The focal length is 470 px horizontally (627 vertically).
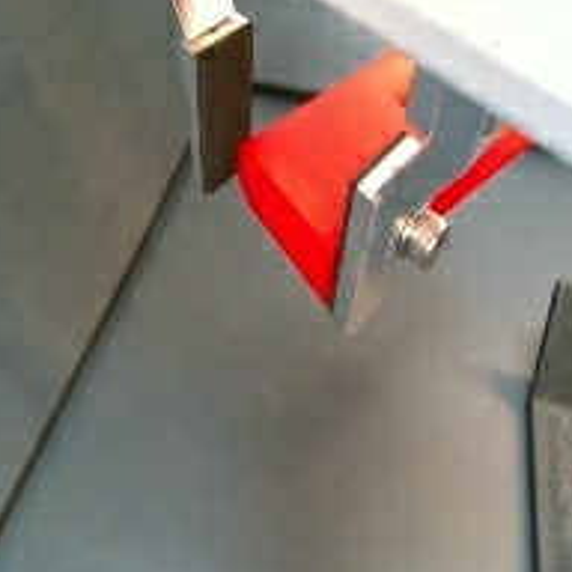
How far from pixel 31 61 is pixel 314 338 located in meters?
0.176

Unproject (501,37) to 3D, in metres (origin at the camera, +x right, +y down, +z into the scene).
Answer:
(0.029, -0.025, 0.065)

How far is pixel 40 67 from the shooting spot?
231 millimetres

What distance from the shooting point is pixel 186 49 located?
145mm

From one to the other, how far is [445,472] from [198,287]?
139mm

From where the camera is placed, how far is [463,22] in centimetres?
6.7

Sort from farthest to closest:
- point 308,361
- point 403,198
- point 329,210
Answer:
1. point 308,361
2. point 329,210
3. point 403,198

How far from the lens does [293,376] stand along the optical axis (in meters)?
0.225

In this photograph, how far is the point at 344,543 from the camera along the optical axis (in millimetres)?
185

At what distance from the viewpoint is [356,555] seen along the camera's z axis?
0.183 m

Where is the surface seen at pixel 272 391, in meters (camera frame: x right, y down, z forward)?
(-0.007, 0.038, 0.220)

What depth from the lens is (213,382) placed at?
8.71 inches

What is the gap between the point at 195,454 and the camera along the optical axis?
0.665 ft

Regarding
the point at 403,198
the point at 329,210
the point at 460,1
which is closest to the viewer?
the point at 460,1

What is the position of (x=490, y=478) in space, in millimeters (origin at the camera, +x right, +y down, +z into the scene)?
(87, 62, 201)

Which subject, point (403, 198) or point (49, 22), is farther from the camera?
point (49, 22)

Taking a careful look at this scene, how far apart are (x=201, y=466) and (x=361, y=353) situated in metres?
0.088

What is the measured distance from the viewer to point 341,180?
0.524 feet

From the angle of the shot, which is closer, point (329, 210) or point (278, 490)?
point (329, 210)

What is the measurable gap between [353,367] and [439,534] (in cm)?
6.7

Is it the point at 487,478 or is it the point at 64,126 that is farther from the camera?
the point at 64,126

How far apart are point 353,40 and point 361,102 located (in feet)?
0.515

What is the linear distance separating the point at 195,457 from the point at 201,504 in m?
0.017
